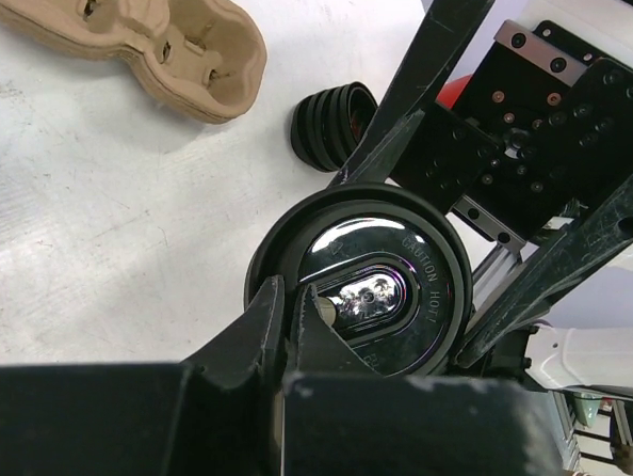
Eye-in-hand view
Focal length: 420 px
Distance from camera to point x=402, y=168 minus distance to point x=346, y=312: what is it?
3.0 in.
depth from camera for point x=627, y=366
17.0 in.
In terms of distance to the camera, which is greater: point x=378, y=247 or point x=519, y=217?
Point x=519, y=217.
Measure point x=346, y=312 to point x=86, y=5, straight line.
12.9 in.
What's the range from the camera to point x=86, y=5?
12.6 in.
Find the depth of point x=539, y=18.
7.2 in.
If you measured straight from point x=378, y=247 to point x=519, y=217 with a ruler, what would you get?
3.9 in.
